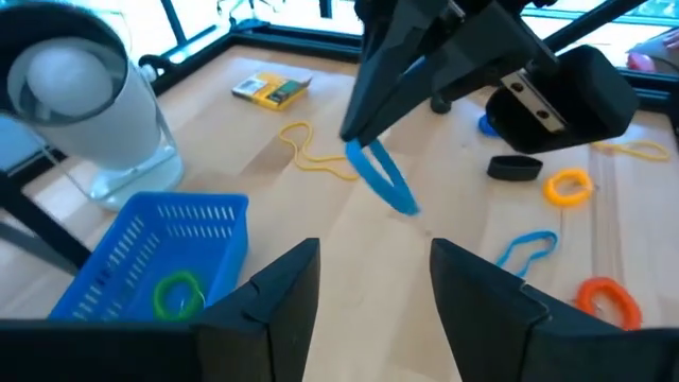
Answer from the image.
The blue basket @ column 175, row 232 lies to the gripper's left.
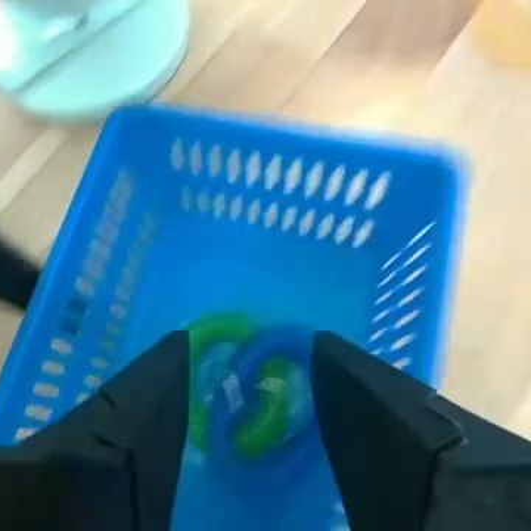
The blue basket @ column 283, row 223 lies to the gripper's right.
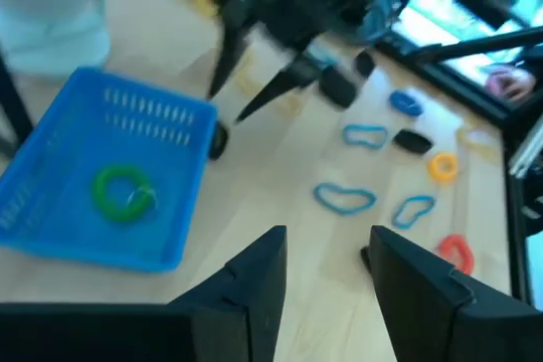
The blue basket @ column 117, row 122 lies to the gripper's left.
